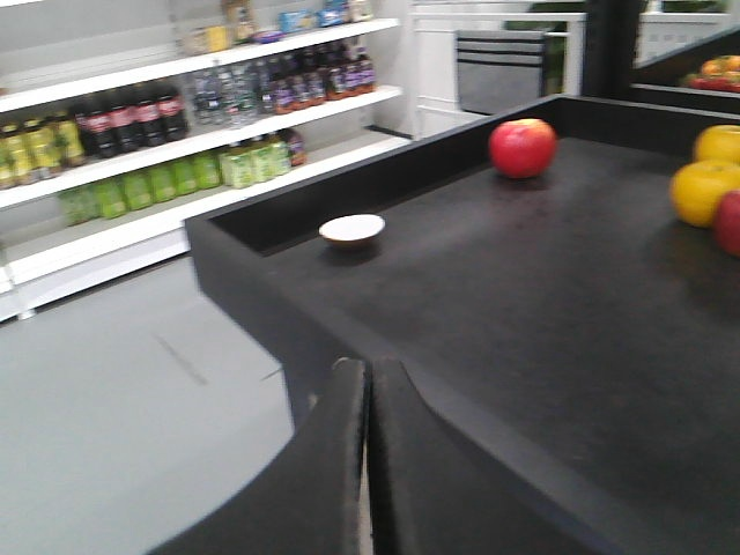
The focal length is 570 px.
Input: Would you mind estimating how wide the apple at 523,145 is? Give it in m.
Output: Around 0.097 meters, I'd say.
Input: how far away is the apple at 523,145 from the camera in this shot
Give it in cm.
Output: The depth is 84.7 centimeters.
